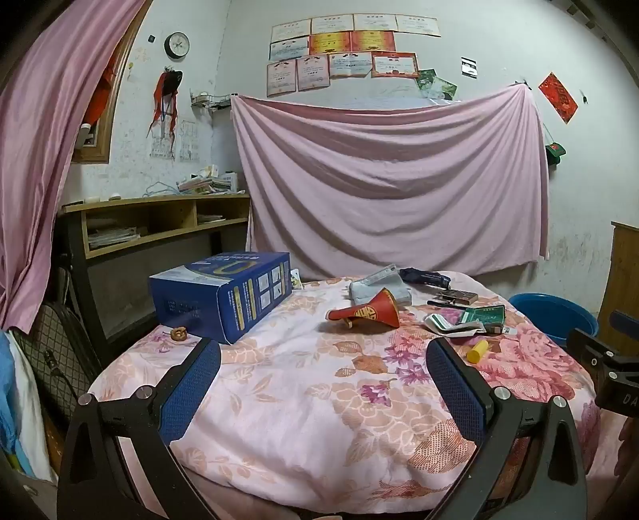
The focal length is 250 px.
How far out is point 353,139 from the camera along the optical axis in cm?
113.3

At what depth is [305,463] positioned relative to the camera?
0.128 meters

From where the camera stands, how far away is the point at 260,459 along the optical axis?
0.131 m

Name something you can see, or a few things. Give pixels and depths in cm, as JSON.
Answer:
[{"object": "wooden shelf", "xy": [159, 220], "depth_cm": 92.0}, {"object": "blue cardboard box", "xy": [227, 294], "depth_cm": 25.3}, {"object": "dark wrapper", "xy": [425, 277], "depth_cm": 45.1}, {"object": "floral cloth-covered table", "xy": [303, 400], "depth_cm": 17.3}, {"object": "small yellow cylinder", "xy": [478, 352], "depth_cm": 19.3}, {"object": "red paper cone cup", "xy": [369, 311], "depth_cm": 26.3}]

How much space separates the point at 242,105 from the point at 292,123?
1.165 ft

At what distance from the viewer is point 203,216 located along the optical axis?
1061 millimetres

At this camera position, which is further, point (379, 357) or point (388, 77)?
point (388, 77)

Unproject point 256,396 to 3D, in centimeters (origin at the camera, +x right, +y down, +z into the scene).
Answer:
(-5.3, 10.4, 18.0)

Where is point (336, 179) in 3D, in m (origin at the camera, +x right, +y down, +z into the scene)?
(0.081, -0.466, 1.210)

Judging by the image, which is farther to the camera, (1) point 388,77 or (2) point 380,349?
(1) point 388,77

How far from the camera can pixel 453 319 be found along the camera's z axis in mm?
301

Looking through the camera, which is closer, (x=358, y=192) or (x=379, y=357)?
(x=379, y=357)

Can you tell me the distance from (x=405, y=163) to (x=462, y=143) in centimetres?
35.9

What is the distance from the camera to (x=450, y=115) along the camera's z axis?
3.252 feet

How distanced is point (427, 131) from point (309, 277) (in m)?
1.019

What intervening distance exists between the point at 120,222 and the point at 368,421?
107.9 cm

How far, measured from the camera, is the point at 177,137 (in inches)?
41.76

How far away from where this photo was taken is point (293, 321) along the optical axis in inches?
12.41
